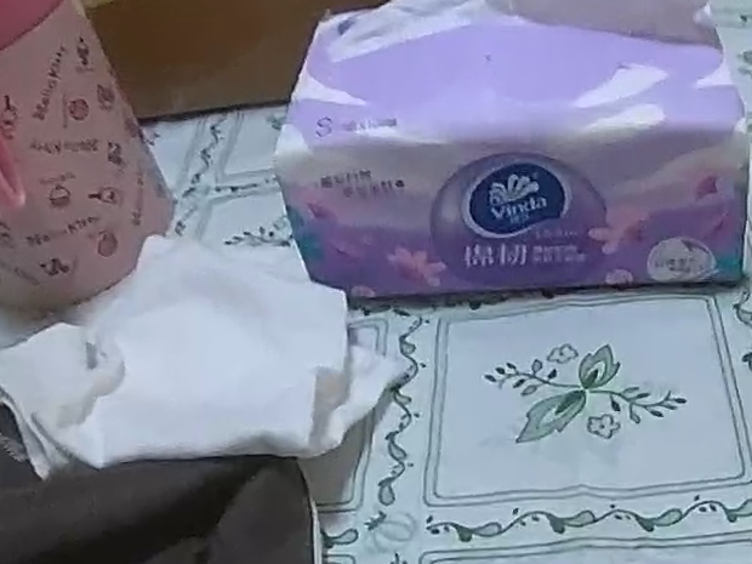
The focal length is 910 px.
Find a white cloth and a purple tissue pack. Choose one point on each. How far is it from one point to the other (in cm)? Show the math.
White cloth: pixel (214, 349), depth ≈ 26.5 cm
Purple tissue pack: pixel (483, 152), depth ≈ 24.2 cm
Difference across the image ≈ 9.4 cm
Depth difference = 26.5 - 24.2 = 2.3 cm
Distance = √(difference across the image² + depth difference²) = √(9.4² + 2.3²) = 9.7 cm
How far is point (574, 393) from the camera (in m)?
0.24
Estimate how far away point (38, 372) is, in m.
0.25
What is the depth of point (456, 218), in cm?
25.9
